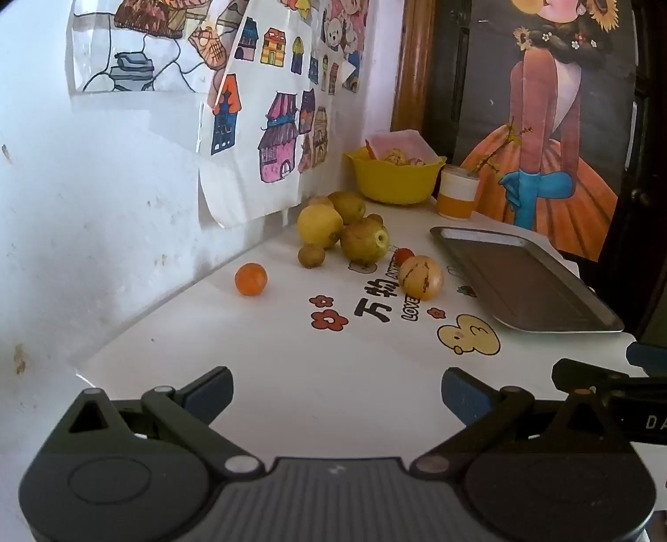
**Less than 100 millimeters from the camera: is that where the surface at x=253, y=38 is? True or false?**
false

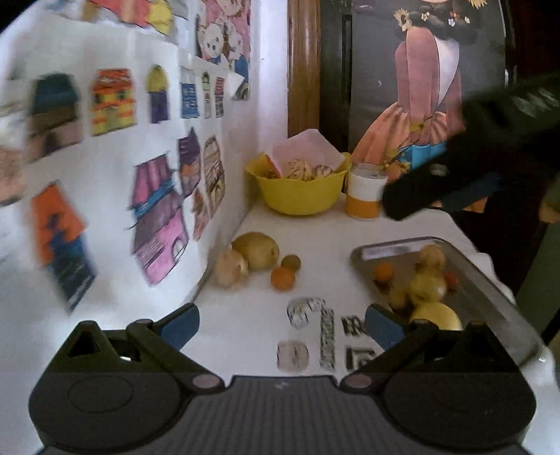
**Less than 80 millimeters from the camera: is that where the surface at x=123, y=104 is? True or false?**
false

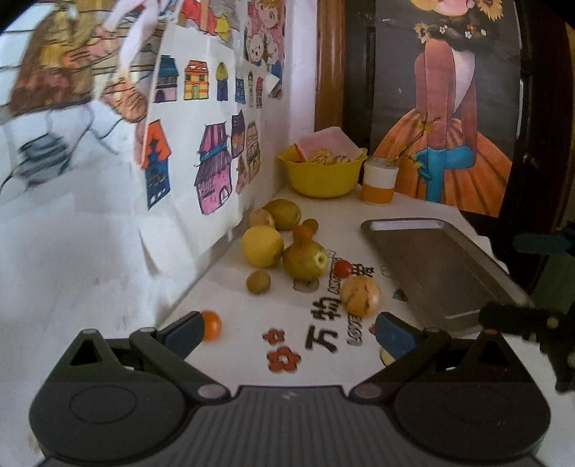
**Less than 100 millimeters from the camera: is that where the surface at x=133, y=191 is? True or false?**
false

